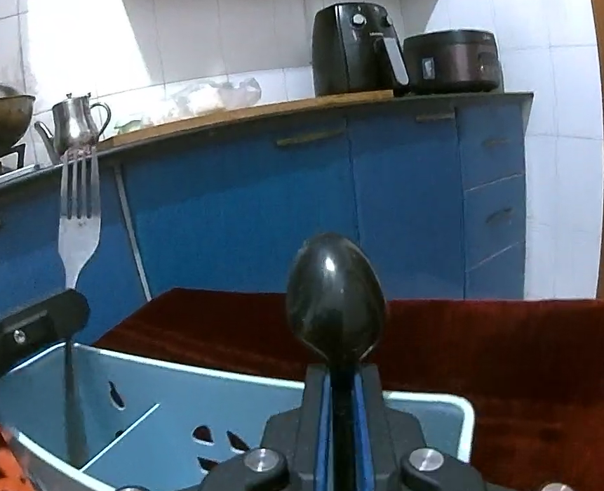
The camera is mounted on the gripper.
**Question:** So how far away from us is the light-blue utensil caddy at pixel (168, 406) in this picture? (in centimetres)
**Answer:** The depth of the light-blue utensil caddy at pixel (168, 406) is 16.8 cm.

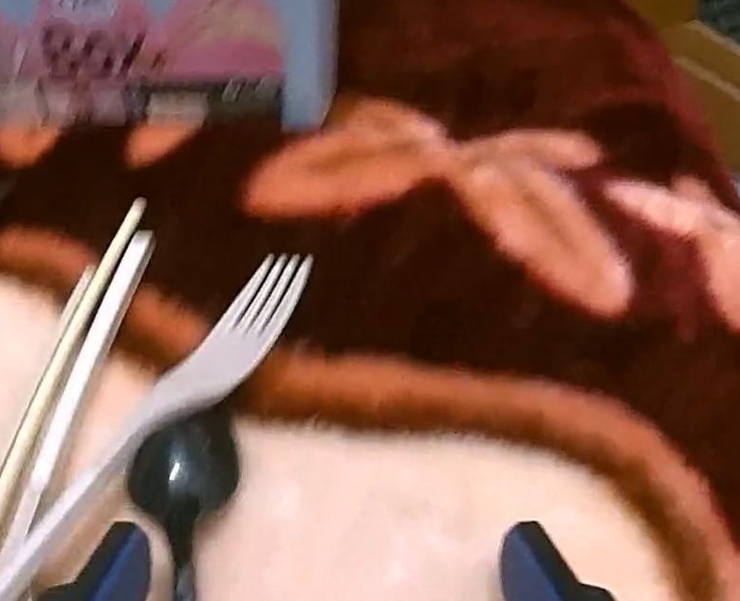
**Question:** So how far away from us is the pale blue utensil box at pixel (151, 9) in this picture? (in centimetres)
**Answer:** The depth of the pale blue utensil box at pixel (151, 9) is 20.2 cm.

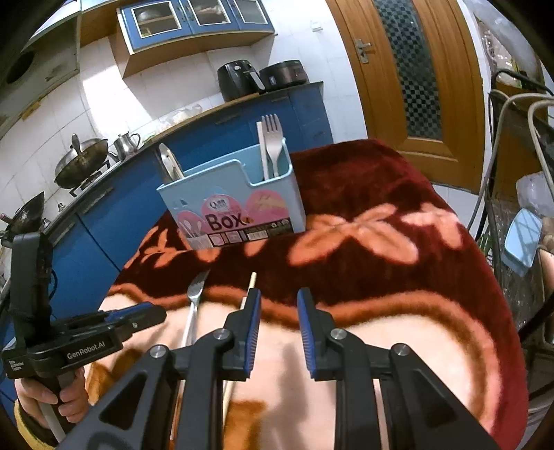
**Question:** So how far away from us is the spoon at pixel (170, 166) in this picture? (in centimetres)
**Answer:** The depth of the spoon at pixel (170, 166) is 29.2 cm.

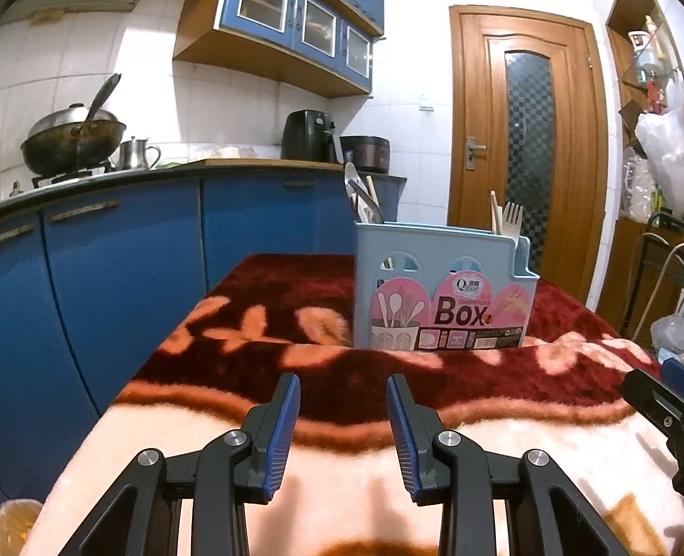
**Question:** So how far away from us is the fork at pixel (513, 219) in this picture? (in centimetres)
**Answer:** The depth of the fork at pixel (513, 219) is 29.5 cm.

